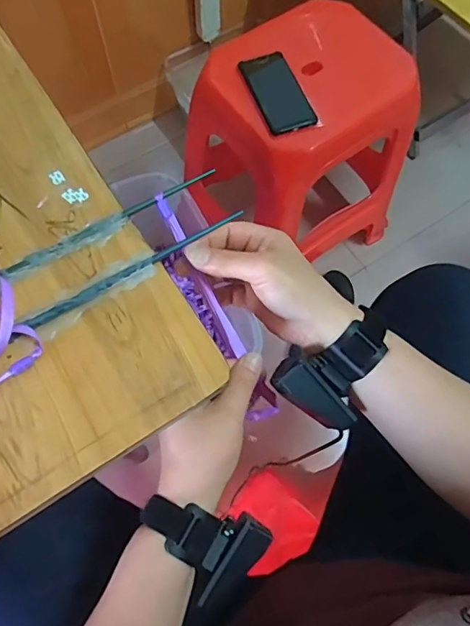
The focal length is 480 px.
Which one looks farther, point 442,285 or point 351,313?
point 442,285

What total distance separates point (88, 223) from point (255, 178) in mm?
454

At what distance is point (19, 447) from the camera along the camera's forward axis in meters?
0.327

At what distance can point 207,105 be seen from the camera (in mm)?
809

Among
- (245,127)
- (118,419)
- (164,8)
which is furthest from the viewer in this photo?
(164,8)

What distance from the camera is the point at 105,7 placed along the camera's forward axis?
0.993m

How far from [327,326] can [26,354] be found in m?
0.226

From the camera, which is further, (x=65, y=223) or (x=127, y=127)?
(x=127, y=127)

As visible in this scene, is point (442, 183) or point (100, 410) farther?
point (442, 183)

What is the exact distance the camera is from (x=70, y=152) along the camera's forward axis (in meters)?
0.416

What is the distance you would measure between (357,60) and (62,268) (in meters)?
0.639

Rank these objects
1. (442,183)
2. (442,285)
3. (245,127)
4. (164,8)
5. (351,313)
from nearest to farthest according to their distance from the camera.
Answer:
(351,313)
(442,285)
(245,127)
(164,8)
(442,183)

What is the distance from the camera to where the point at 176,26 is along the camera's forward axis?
1.135 m

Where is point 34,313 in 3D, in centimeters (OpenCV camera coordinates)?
(-15.1, 0.0, 35.8)

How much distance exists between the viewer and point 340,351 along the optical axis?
0.369m

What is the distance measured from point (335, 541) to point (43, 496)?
1.034 ft

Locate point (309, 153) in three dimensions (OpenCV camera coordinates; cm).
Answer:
(11.7, -25.0, 74.2)

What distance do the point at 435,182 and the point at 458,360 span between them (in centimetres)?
107.1

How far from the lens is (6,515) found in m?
0.312

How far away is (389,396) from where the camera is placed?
0.377 m

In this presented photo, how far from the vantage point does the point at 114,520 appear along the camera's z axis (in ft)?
1.514

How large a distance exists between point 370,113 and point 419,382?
0.550m

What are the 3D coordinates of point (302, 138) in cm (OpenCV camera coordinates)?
(10.4, -27.0, 73.3)
